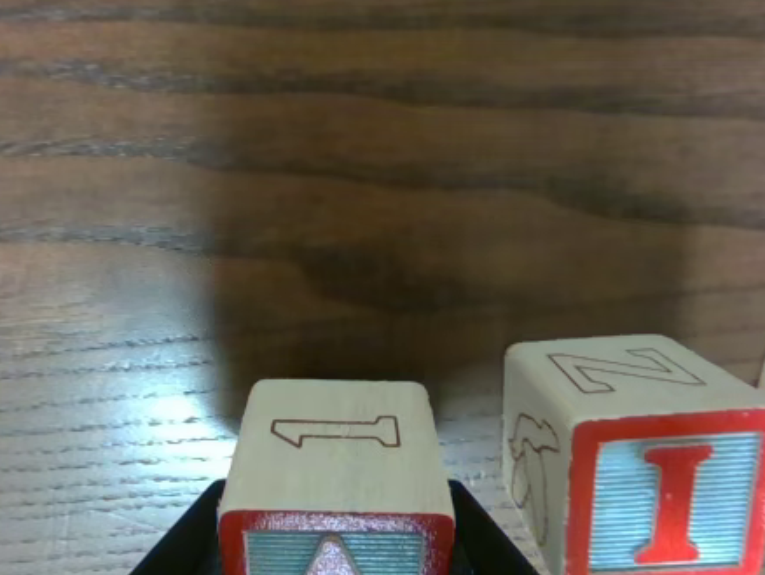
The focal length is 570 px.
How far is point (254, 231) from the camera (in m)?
0.099
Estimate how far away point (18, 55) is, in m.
0.091
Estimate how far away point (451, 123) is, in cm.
9.4
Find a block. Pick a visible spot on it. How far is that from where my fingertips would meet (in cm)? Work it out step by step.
Where the fingertips would meet: at (325, 511), depth: about 9.5 cm
Block: at (336, 511), depth: about 6.8 cm
Forward = object depth - fingertip depth = 6.8 - 9.5 = -2.7 cm
Right of the fingertips: about 0.2 cm
Down from the fingertips: about -1.0 cm
Total distance = sqrt(forward^2 + right^2 + down^2) = sqrt((-2.7)^2 + 0.2^2 + (-1.0)^2) = 2.9 cm
